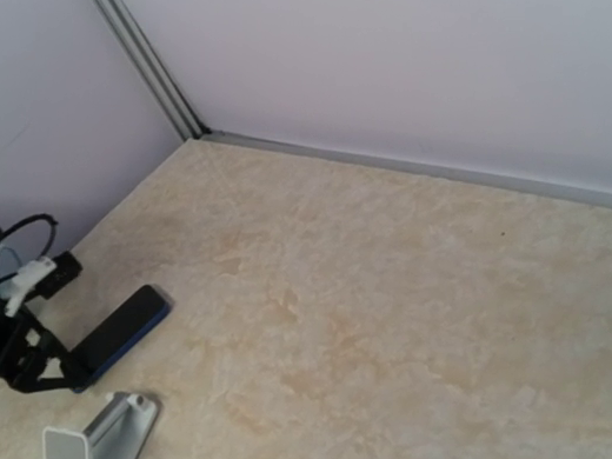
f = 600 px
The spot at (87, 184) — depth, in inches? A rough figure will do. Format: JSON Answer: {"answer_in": 37}
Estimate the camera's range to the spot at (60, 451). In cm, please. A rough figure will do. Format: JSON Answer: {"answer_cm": 50}
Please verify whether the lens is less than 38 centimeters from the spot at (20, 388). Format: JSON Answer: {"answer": false}
